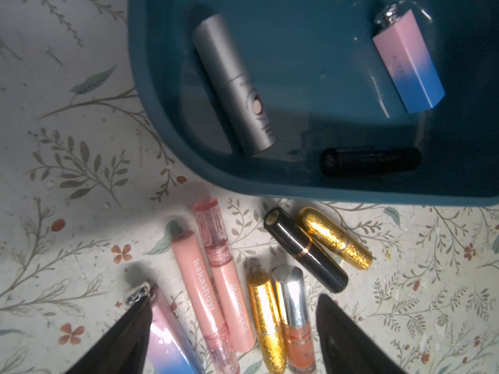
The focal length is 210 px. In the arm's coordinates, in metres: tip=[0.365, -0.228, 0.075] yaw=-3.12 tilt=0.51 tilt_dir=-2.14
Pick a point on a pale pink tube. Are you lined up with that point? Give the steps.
Pale pink tube: pixel (185, 246)
Where the gripper would land: (213, 266)
Error right in the image ≈ -0.017 m
Error up in the image ≈ 0.014 m
Image right, in the arm's axes = (cos(yaw), sin(yaw)) = (cos(-3.12), sin(-3.12)) = (-1.000, -0.022)
Image up, in the arm's axes = (-sin(yaw), cos(yaw)) = (0.022, -1.000)
Move = error right × image right + error up × image up = -0.017 × (-1.000, -0.022) + 0.014 × (0.022, -1.000) = (0.017, -0.014) m
Target = tip + move = (0.365, -0.228) + (0.017, -0.014) = (0.382, -0.242) m
Distance to move = √(0.017² + (-0.014)²) = 0.022 m
Lined up (within 0.02 m)? 0.022 ≥ 0.02, so no
